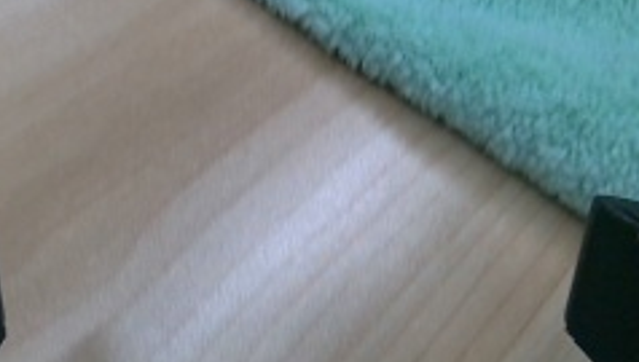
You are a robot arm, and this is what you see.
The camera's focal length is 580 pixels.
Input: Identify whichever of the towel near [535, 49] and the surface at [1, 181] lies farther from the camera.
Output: towel near [535, 49]
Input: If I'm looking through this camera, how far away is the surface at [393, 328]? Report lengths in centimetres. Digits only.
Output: 12.4
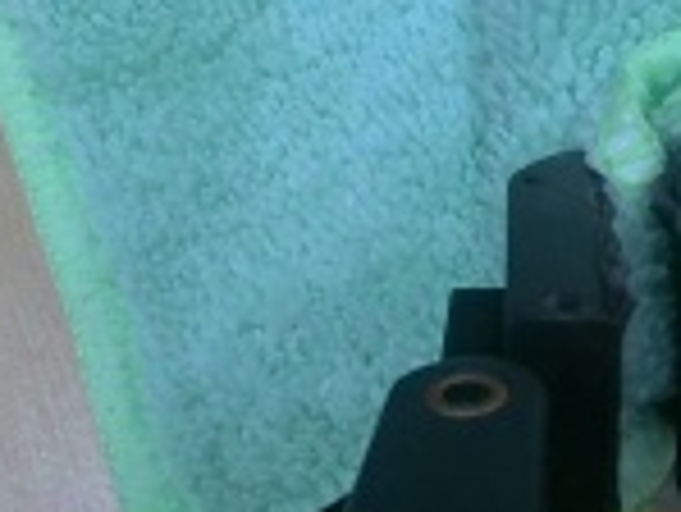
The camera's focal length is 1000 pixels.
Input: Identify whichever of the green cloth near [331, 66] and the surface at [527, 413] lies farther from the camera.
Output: green cloth near [331, 66]
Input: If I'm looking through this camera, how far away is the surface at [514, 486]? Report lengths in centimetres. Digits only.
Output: 6.3
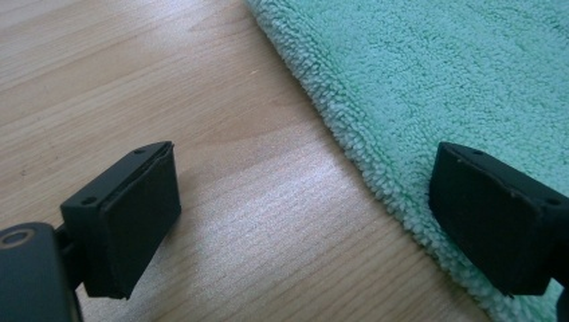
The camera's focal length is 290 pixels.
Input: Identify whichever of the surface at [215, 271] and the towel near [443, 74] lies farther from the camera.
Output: towel near [443, 74]
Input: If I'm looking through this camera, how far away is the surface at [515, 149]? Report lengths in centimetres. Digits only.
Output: 10.2
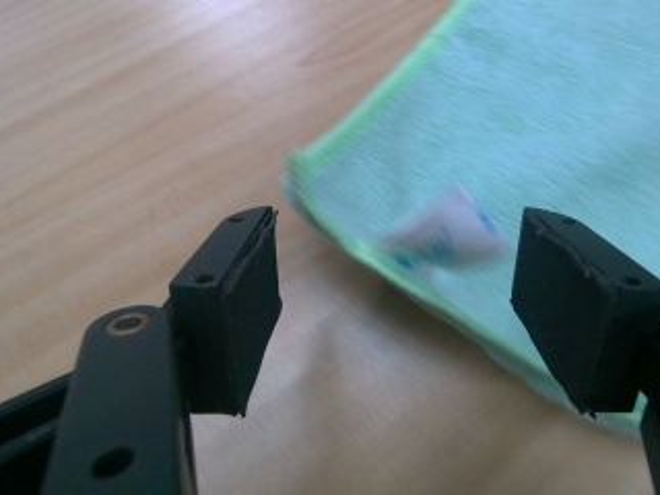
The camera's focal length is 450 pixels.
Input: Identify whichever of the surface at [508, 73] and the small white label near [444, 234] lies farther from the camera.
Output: surface at [508, 73]
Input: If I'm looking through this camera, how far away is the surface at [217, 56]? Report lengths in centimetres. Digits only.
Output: 19.7
